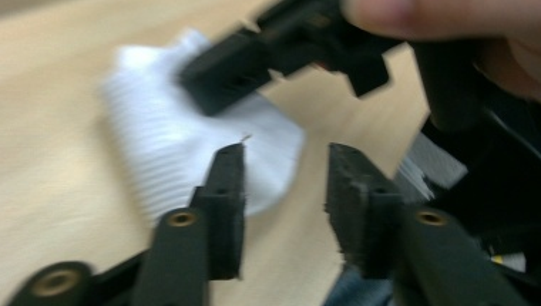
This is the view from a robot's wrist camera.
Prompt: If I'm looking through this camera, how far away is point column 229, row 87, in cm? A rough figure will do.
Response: Roughly 13 cm.

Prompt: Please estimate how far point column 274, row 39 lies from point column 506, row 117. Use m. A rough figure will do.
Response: That's roughly 0.32 m.

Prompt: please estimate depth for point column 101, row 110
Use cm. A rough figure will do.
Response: Depth: 16 cm.

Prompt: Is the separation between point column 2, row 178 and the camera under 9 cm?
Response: no

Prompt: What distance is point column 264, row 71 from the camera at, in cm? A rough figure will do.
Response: Maybe 13 cm.

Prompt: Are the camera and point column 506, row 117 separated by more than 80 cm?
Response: no

